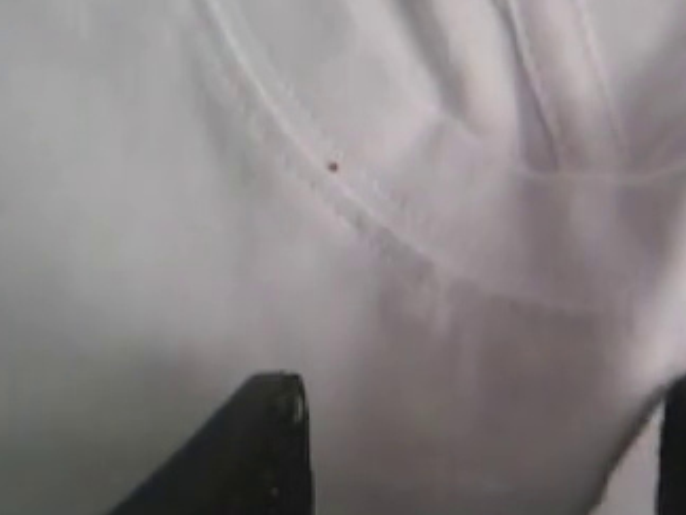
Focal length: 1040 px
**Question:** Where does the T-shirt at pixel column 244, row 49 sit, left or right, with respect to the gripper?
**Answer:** left

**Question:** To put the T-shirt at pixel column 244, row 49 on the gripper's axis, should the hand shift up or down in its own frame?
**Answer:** up

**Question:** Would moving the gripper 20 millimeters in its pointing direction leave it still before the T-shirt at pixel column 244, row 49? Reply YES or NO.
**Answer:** YES

